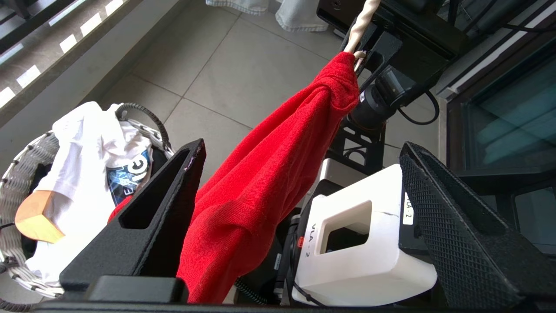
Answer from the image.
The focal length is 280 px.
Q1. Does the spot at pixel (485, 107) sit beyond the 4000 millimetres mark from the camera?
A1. no

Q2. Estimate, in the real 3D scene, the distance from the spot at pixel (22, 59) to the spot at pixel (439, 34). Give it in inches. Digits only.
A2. 38.0

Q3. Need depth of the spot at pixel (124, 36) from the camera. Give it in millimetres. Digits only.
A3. 1000

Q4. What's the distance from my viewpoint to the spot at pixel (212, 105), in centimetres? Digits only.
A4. 116.5

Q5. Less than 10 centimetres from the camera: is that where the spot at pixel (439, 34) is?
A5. no

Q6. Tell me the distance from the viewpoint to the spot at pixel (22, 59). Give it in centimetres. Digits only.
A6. 73.2

